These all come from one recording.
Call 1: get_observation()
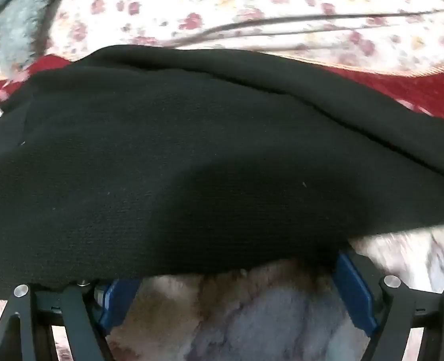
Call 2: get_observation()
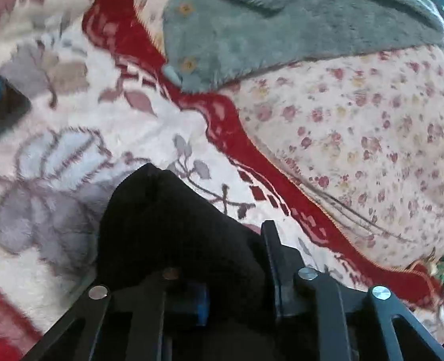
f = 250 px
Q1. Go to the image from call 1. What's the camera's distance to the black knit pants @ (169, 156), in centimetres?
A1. Roughly 12.0 cm

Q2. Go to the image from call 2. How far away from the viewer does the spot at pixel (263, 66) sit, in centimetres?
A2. Roughly 38.8 cm

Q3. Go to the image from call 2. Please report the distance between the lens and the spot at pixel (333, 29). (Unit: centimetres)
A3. Roughly 38.8 cm

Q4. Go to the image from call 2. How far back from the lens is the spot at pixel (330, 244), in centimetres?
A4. Roughly 42.0 cm

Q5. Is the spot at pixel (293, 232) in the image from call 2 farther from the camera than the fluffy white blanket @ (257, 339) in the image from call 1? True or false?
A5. True

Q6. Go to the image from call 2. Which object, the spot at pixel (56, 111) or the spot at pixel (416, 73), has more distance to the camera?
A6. The spot at pixel (416, 73)

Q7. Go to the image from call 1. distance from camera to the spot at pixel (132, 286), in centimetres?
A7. Roughly 8.7 cm

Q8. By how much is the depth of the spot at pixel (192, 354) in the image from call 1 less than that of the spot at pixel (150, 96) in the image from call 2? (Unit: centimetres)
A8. 20.7 cm

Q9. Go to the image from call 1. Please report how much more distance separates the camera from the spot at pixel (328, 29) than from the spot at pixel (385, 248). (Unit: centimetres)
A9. Roughly 15.9 cm

